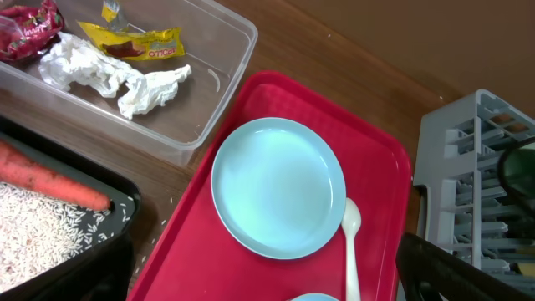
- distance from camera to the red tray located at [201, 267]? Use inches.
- 12in or so.
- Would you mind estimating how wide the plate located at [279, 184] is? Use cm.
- Around 18cm across.
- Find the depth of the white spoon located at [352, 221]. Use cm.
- I'd estimate 38cm.
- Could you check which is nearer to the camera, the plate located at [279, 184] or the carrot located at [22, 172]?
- The carrot is closest.
